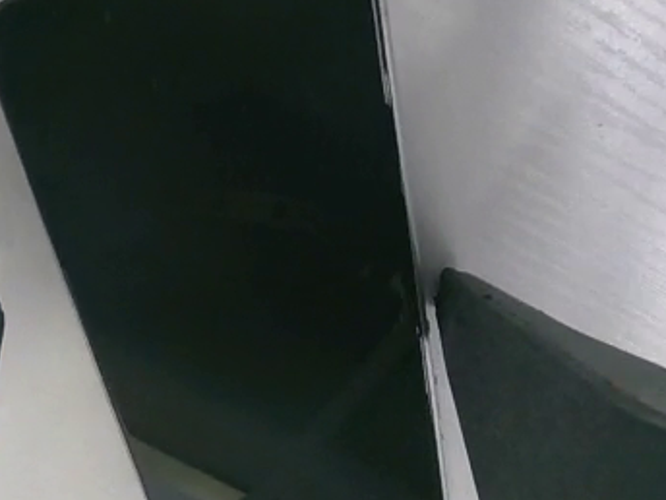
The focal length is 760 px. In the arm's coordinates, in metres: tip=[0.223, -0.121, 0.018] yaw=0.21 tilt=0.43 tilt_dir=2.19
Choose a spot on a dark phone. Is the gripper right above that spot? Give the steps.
Dark phone: at (223, 249)
Spot straight below the gripper: (220, 282)
Error right in the picture ~ 0.001 m
Error up in the picture ~ 0.008 m
Picture right, in the arm's axes = (cos(yaw), sin(yaw)) = (cos(0.21), sin(0.21)) = (0.978, 0.208)
Picture up, in the arm's axes = (-sin(yaw), cos(yaw)) = (-0.208, 0.978)
Move = error right * picture right + error up * picture up = 0.001 * (0.978, 0.208) + 0.008 * (-0.208, 0.978) = (-0.001, 0.008) m
New position = tip + move = (0.223, -0.121) + (-0.001, 0.008) = (0.222, -0.113) m
Distance to move = sqrt((-0.001)**2 + 0.008**2) = 0.008 m
Lined up (within 0.02 m)? 0.008 < 0.02, so yes
